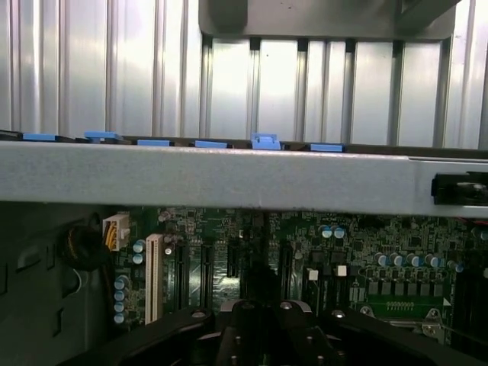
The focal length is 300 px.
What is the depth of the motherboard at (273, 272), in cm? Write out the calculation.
Real size ≈ 27.2 cm
Edges: (114, 265), (454, 281)
Apparent size = √((454 − 114)² + (281 − 265)²) = 340 px
Distance = focal length × real size / apparent size = 300 × 27.2 / 340 = 24.0 cm
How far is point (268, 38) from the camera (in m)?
0.246
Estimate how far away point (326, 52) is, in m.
0.249
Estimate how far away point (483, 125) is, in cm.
25.3
